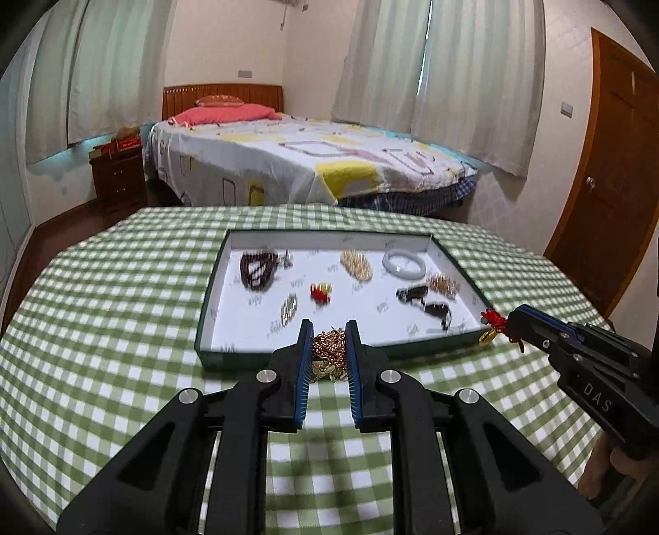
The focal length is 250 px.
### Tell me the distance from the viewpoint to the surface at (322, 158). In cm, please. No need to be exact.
64cm.

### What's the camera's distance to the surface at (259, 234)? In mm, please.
355mm.

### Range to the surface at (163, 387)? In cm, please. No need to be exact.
17cm.

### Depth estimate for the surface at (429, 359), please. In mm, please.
242mm.

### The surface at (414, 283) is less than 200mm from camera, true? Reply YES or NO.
NO.

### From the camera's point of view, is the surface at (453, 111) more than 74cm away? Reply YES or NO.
YES.

